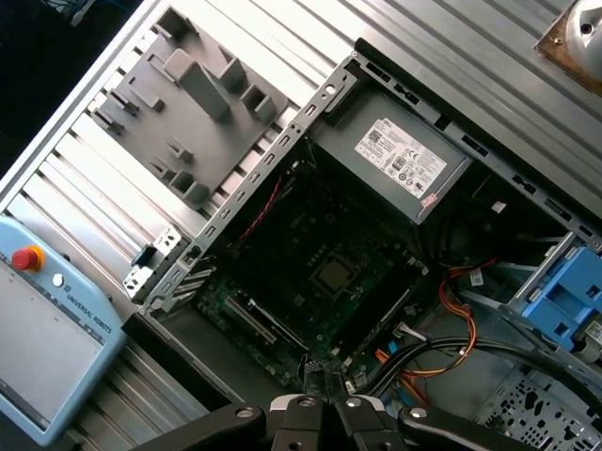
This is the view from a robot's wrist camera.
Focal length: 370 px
- Tell me the distance between the camera and the spot at pixel [3, 139]. Measure in centimetres.
- 130.0cm
- Can you tell how far the spot at pixel [45, 60] is from the camera, in centimetres?
- 126.6cm
- Camera-to-spot at pixel [112, 423] range, in centimetres?
- 52.8cm
- Distance of the spot at pixel [588, 415] from the lens, in centimetres?
- 35.7cm
- How far is the spot at pixel [588, 415] from the spot at pixel [45, 60], in centimetres?
- 166.0cm
- How far back from the lens is the spot at pixel [467, 181], in centimetres?
- 36.9cm
- Has the spot at pixel [580, 139] got more than 73cm of space between it and the camera? (yes/no)
- no
